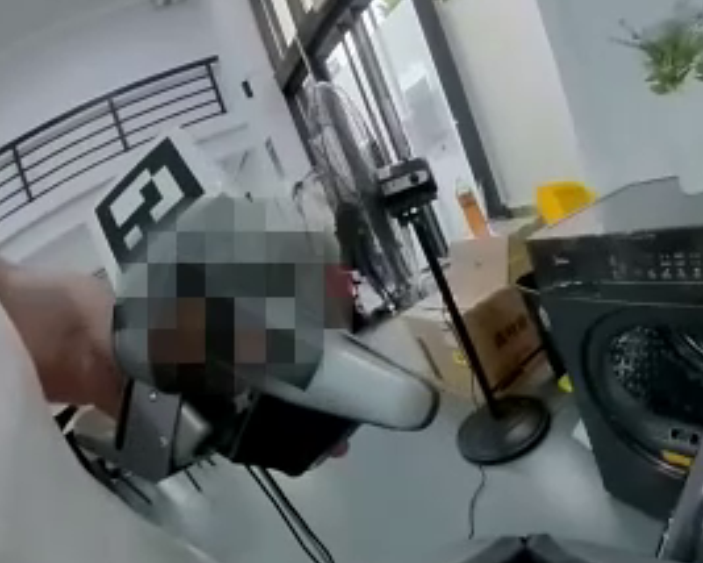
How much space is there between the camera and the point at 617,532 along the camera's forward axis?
2.532 ft

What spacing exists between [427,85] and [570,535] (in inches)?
101.30

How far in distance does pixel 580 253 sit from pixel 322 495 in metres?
1.62

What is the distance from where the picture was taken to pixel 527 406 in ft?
4.80

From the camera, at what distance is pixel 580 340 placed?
2.446 ft

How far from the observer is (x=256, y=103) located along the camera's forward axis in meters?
4.72

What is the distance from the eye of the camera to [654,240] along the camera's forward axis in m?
0.50

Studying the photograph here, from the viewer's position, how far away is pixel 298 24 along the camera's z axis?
356.0 cm

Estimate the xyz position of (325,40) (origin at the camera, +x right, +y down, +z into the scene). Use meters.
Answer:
(-0.332, -1.996, 3.353)

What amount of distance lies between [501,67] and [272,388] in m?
2.21

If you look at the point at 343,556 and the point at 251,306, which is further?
the point at 343,556

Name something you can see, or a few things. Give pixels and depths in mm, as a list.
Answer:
- washing machine (688,338): 498 mm

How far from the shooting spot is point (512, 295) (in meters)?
1.71

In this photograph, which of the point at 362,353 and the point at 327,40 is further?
the point at 327,40

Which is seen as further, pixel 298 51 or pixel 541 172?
pixel 298 51

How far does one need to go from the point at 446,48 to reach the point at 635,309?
2.17m

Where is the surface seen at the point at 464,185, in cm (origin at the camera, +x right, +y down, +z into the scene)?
(58.0, -53.3, 212.2)

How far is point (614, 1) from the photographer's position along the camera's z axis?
0.98 m
